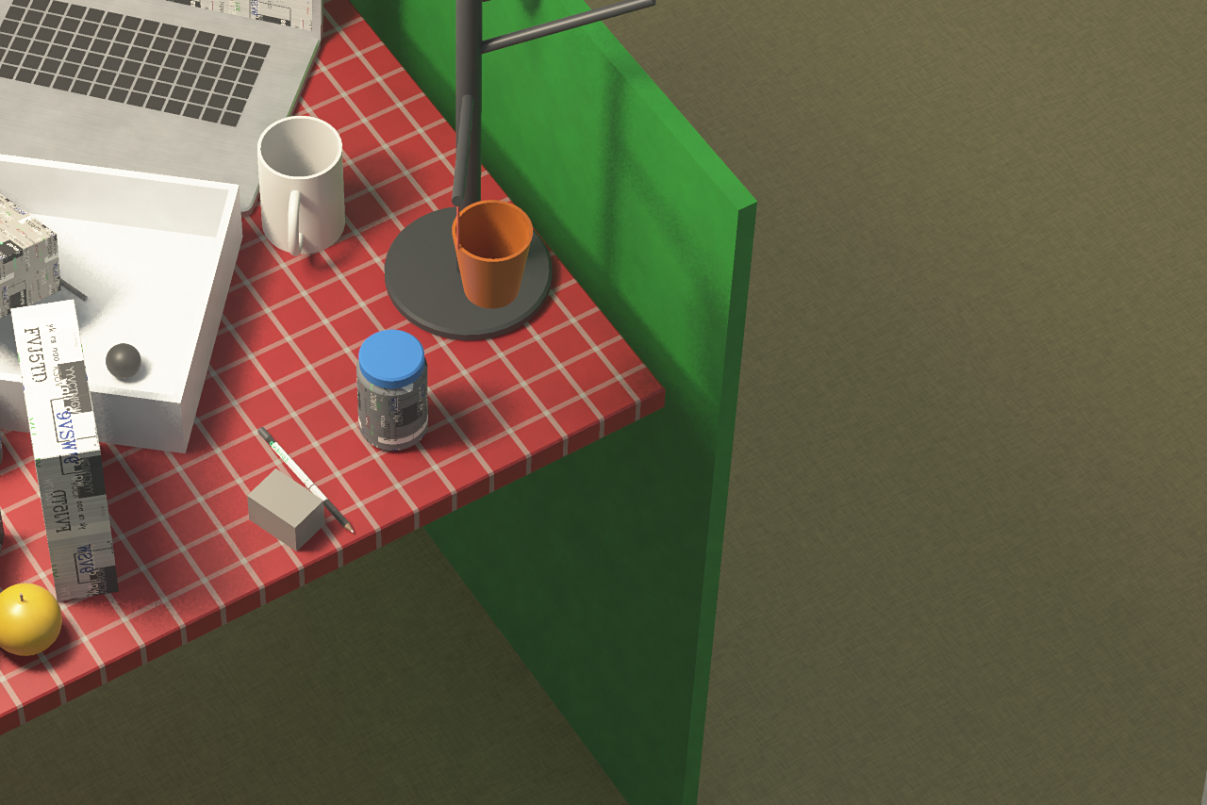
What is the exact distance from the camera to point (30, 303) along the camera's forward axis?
3270 mm

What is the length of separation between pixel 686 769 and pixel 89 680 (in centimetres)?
95.3

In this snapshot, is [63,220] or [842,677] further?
[842,677]

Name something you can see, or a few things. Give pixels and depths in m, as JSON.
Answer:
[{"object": "jar", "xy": [392, 390], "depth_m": 3.206}, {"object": "box", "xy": [65, 450], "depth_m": 3.006}]

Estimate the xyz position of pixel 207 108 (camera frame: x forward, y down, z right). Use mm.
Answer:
(3506, -285, -384)

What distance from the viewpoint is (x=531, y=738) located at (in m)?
4.169

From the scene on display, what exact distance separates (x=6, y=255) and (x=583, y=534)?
2.850 feet

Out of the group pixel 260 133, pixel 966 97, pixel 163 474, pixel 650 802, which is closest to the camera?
pixel 163 474

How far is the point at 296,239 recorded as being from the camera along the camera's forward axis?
3344mm

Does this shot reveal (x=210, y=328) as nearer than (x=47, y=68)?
Yes

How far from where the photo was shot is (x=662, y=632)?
378.4 centimetres

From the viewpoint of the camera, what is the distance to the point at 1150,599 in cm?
431.6

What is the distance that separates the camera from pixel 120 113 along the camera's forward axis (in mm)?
3500

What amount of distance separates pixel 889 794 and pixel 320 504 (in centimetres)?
116.3

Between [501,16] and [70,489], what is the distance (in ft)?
2.284

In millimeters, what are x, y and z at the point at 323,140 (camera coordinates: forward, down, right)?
(3392, -246, -263)

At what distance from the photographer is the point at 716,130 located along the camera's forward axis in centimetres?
475.1

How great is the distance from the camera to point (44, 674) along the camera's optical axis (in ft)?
10.236
